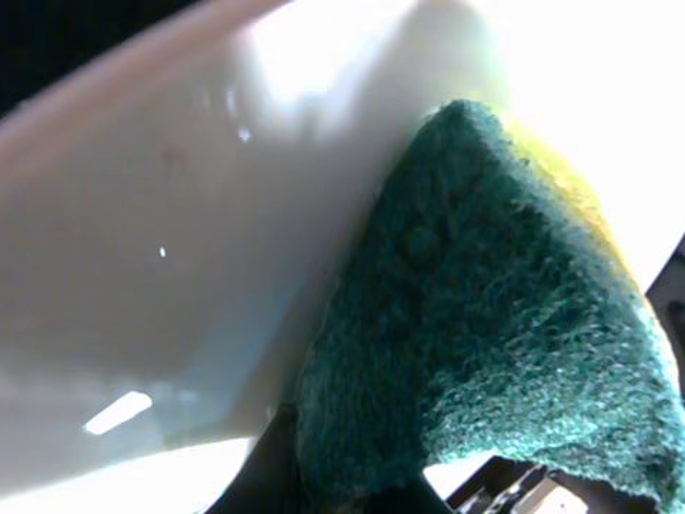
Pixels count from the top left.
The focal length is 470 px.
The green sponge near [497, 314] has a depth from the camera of 6 cm.
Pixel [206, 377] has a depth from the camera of 8 cm.
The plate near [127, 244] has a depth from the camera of 6 cm.
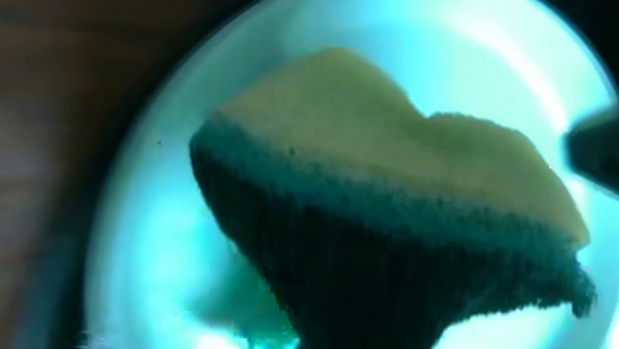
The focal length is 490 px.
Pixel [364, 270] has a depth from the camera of 7 cm.
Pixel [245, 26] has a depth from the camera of 15 cm.
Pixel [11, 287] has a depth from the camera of 15 cm.
